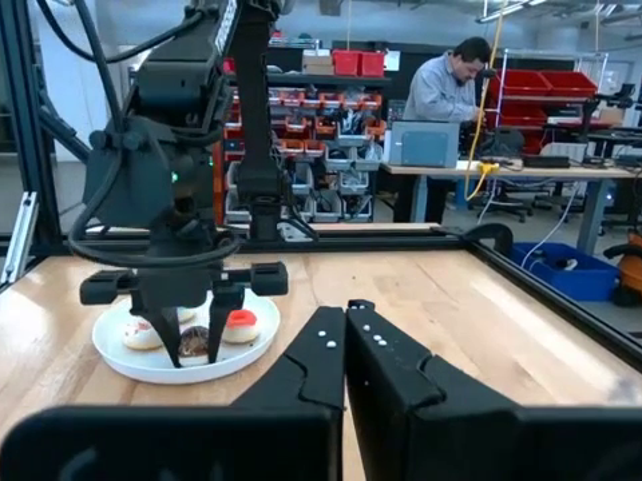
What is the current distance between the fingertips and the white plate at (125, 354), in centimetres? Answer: 36
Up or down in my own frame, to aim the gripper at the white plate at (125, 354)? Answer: down
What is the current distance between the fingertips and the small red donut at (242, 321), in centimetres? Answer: 36
